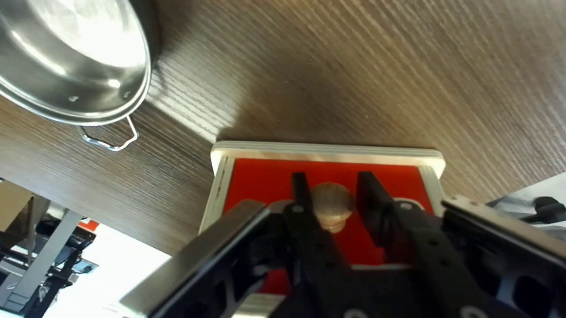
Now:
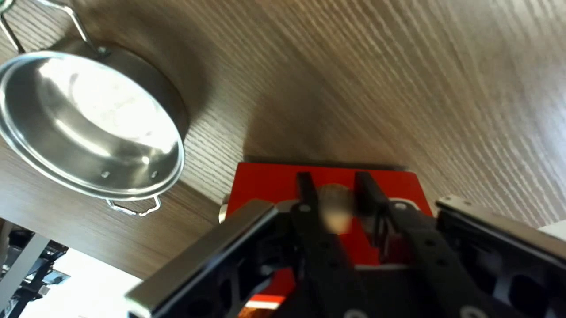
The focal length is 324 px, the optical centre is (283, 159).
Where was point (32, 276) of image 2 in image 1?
[62, 265]
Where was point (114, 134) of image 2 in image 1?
[81, 54]
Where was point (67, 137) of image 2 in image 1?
[25, 53]
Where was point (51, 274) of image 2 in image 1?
[80, 264]
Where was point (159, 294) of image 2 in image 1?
on the gripper
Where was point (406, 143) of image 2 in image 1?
[426, 35]
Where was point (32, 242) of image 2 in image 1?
[58, 229]
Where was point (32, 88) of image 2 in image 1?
out of view
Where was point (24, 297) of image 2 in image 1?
[55, 285]
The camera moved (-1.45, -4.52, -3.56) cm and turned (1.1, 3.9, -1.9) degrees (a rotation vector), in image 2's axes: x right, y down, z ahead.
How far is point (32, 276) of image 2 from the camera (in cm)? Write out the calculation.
Match in image 1: (62, 265)
Lens distortion: small
Without the rotation = (62, 265) rotated by (-1.1, -3.9, 1.9) degrees = (23, 269)
Disparity in x = 23 - 32 = -9 px, too small to triangulate
Depth by eye ≈ 144.2 cm
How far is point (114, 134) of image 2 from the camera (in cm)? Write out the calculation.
Match in image 1: (81, 54)
Lens distortion: small
Without the rotation = (81, 54) rotated by (-1.1, -3.9, 1.9) degrees = (54, 49)
Disparity in y = 49 - 134 = -85 px
Pixels from centre = 49 - 159 = -110 px
Depth = (focal length · move down - pixels from centre · move ahead) / disparity = (324 · (-4.52) - (-110) · (-3.56)) / (-85) = (-1464.48 - 391.6) / (-85) = -1856.08 / (-85) = 21.8 cm
